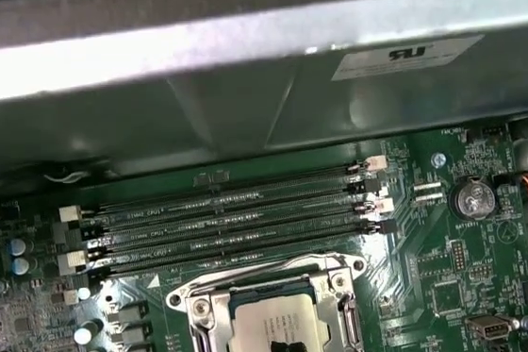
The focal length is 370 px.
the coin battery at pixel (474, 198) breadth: 2.4 cm.
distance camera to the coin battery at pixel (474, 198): 19.2 cm.
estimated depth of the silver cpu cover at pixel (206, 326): 18.4 cm.
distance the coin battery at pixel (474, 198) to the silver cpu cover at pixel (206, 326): 15.1 cm.
